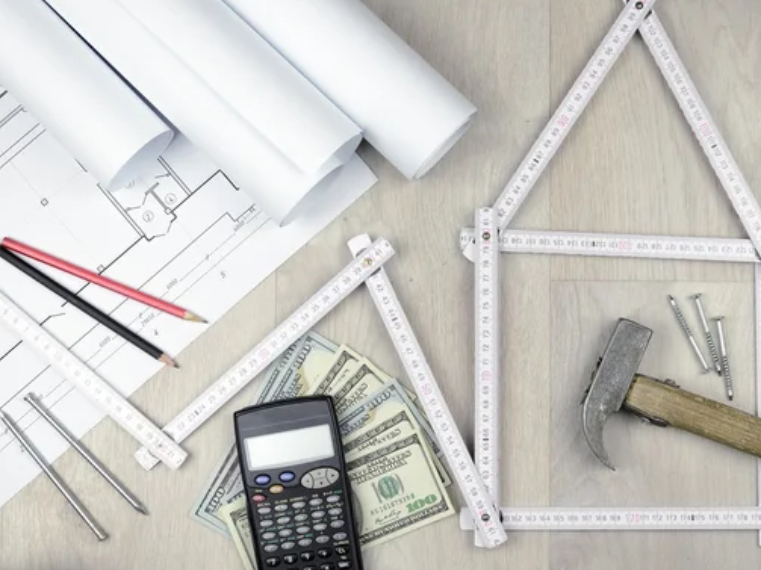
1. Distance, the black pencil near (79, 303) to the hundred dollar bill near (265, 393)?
14 cm.
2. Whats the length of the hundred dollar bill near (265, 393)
16 cm.
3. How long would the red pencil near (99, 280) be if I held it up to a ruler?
15 cm.
